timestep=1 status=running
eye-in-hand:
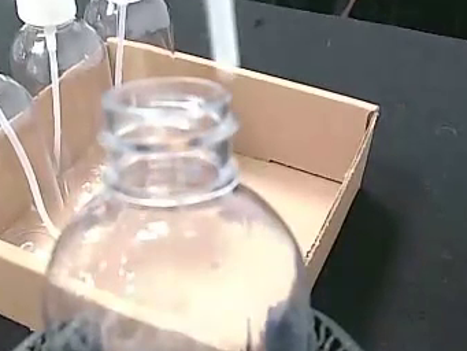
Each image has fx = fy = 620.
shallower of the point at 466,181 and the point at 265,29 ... The point at 466,181.
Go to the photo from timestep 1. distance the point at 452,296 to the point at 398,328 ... 3.6 cm.
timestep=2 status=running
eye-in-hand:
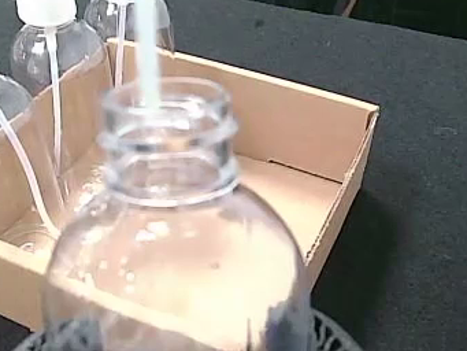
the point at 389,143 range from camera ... 40.0 cm.
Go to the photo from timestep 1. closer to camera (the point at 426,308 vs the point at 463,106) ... The point at 426,308.
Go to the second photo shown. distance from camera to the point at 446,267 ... 32.9 cm.
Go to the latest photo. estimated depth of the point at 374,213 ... 35.9 cm.
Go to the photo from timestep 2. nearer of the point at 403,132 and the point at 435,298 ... The point at 435,298.
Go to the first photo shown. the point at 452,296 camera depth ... 31.6 cm.
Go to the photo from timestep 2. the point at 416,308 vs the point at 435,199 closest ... The point at 416,308.
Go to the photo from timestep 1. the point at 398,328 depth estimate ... 30.2 cm.
